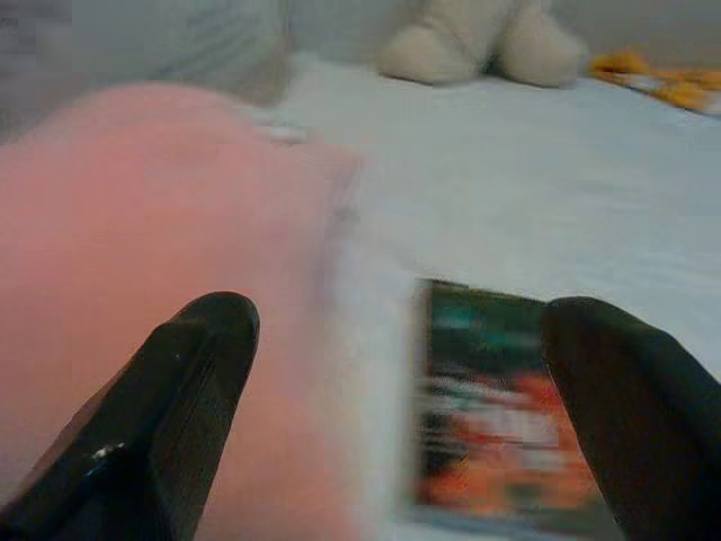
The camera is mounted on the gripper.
The depth of the point at (630, 337) is 7.6 centimetres.
The estimated distance from the point at (167, 148) to the point at (630, 337) is 27.5 centimetres.
The point at (258, 521) is at a depth of 17.9 centimetres.
The distance separating the point at (567, 348) and the point at (258, 521) is roughly 14.3 centimetres.
Measured in 3D, the distance from the point at (30, 33) to the point at (92, 262) is 25.8 centimetres.
Looking through the camera, the point at (567, 348) is about 9.3 centimetres away.
The distance from the camera to the point at (408, 81) exceeds that to the point at (92, 262) by 80.5 centimetres.
